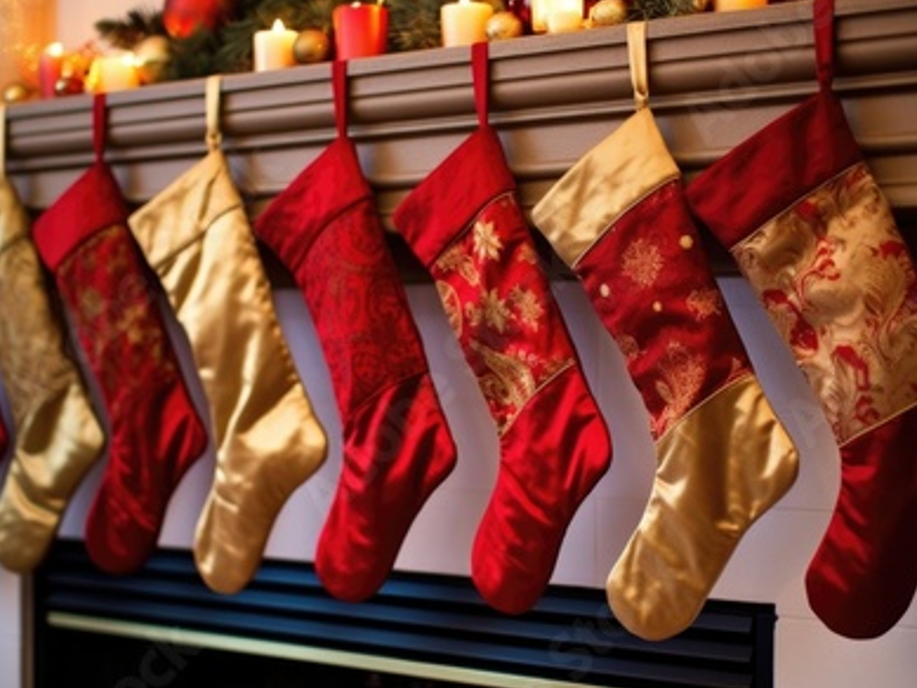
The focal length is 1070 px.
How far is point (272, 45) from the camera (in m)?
1.53
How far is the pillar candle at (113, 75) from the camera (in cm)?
169.1
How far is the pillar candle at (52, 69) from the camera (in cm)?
177.1
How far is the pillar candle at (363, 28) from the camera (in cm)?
146.4
